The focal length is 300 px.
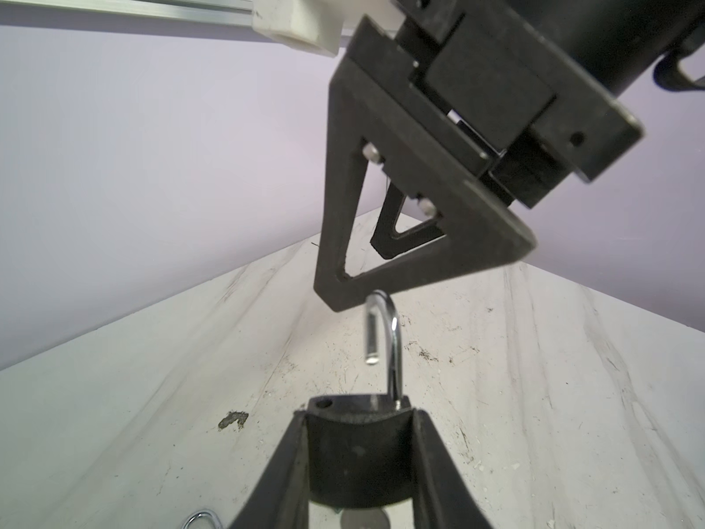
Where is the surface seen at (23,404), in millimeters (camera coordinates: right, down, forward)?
(-387, 155, 365)

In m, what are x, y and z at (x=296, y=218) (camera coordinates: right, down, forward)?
(-0.126, -0.098, 0.679)

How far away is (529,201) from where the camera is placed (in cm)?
10.0

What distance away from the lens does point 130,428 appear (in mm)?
340

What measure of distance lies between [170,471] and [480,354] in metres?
0.388

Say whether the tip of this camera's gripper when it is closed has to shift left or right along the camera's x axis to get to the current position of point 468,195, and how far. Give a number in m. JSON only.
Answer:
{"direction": "right", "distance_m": 0.026}

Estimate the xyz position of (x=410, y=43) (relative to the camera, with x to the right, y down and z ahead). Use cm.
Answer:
(1.5, -5.4, 7.7)

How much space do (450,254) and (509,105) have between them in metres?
0.037

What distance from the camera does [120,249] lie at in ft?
1.537

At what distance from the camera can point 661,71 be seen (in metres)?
0.079

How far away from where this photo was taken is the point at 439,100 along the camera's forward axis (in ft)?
0.243

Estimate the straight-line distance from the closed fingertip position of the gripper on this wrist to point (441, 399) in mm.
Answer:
308

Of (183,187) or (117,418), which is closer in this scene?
(117,418)

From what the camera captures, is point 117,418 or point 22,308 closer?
point 117,418

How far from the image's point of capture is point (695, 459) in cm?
30.5

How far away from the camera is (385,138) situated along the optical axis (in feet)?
0.253

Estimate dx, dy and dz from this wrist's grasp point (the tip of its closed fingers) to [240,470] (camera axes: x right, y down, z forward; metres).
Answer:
(-0.114, 0.143, 0.210)

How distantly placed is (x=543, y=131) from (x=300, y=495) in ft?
0.331

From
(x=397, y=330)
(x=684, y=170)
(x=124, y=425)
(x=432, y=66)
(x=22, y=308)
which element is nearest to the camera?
(x=432, y=66)

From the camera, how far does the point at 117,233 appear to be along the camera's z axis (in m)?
0.459

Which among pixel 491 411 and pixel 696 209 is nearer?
pixel 491 411

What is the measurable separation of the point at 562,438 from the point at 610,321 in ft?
0.837

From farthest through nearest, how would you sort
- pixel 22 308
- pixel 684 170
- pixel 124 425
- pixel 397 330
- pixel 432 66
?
pixel 684 170
pixel 22 308
pixel 124 425
pixel 397 330
pixel 432 66

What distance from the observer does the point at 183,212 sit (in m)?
0.512

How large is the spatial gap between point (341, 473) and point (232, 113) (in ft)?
1.809

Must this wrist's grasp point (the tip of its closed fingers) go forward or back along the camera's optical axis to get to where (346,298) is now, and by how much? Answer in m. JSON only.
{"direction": "forward", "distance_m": 0.024}

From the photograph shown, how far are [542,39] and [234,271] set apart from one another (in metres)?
0.592
